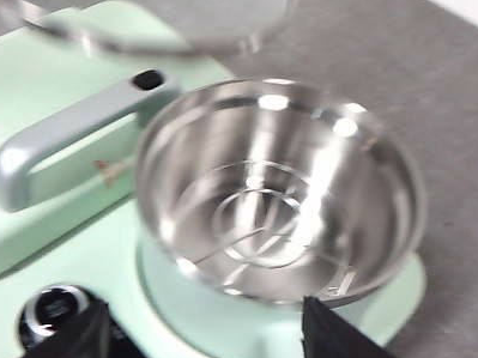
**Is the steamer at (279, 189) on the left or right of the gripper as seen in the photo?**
right

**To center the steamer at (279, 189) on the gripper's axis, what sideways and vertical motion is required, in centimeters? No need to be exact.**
It's 5 cm right and 6 cm down.

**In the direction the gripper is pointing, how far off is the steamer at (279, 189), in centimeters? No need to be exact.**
Around 23 cm forward.

